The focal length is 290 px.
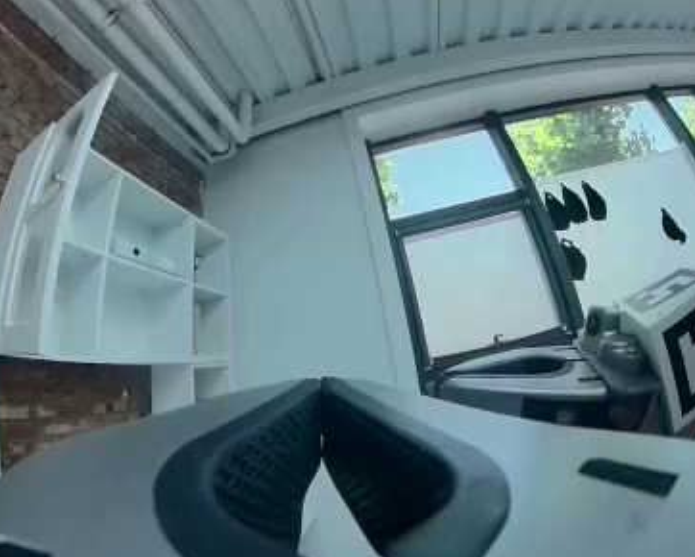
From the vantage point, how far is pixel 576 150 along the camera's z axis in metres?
1.906

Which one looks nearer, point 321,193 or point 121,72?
point 121,72

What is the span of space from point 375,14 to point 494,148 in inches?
52.69

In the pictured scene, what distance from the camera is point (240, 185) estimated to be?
6.436 feet

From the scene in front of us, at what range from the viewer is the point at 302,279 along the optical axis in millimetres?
1715

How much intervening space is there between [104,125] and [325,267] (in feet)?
4.888

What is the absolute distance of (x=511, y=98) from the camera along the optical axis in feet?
6.208

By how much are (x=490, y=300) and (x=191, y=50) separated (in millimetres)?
2590

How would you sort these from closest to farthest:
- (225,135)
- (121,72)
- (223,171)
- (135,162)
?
(121,72) < (135,162) < (225,135) < (223,171)

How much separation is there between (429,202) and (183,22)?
80.51 inches

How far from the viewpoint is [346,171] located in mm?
1826

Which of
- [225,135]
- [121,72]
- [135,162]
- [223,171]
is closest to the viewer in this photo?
[121,72]

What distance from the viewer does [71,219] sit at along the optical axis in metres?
0.854

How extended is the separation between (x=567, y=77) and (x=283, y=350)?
2909 mm

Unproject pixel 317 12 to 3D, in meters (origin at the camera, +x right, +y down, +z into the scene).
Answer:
(-0.154, -1.622, 1.332)

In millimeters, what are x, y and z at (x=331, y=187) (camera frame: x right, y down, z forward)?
(-102, -594, 1819)

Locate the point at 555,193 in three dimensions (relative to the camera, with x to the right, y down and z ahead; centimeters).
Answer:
(158.7, -59.6, 189.6)

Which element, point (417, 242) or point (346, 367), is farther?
point (417, 242)

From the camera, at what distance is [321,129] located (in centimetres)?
194.4

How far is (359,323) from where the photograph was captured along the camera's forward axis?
1.602 metres

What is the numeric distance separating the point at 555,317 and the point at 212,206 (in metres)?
2.544

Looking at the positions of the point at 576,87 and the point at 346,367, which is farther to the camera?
the point at 576,87

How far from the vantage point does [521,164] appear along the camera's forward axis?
1.909m
